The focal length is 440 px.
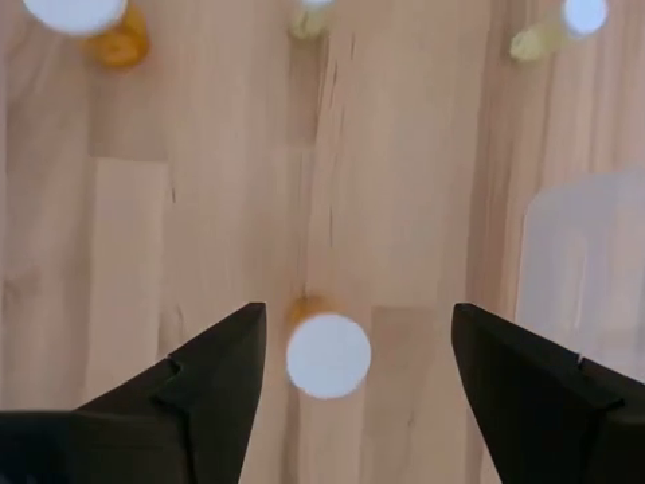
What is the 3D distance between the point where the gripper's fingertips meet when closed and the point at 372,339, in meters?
0.198

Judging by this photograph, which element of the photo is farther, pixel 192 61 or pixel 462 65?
pixel 462 65

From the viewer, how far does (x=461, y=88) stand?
0.296 meters

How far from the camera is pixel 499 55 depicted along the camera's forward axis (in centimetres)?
29.8

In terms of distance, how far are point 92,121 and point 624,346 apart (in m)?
0.405

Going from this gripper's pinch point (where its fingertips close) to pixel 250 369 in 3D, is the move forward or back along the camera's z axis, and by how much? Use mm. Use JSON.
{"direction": "back", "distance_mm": 21}

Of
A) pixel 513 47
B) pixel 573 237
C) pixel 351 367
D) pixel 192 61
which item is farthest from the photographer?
pixel 573 237

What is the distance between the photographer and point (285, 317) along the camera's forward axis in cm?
29.0

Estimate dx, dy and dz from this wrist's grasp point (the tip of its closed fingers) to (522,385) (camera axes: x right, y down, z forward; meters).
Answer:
(0.024, 0.005, -0.033)

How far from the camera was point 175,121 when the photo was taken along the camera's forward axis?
271mm

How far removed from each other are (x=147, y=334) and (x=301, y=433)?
0.404ft

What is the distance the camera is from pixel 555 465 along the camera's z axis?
2.66 inches

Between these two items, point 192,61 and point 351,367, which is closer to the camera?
point 351,367

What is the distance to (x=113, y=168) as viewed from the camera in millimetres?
268

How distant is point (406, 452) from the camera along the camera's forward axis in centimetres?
30.9

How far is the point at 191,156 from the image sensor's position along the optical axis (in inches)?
10.79

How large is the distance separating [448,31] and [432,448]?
29.1cm

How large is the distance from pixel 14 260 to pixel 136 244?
0.072 meters

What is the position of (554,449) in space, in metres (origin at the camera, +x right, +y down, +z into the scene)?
(0.037, 0.033, 0.068)

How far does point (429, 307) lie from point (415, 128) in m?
0.123

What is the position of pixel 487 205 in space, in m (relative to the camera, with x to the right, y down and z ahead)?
(0.115, -0.026, 0.305)

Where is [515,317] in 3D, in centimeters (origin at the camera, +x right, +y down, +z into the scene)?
(13.9, 5.5, 31.3)

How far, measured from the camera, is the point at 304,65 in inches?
11.04

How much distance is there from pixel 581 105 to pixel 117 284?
0.339 metres

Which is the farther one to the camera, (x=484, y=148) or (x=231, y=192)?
(x=484, y=148)

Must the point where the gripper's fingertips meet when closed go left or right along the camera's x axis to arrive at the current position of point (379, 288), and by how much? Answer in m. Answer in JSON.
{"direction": "right", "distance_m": 0.028}

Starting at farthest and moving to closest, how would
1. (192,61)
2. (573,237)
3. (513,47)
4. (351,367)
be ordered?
(573,237) > (513,47) > (192,61) > (351,367)
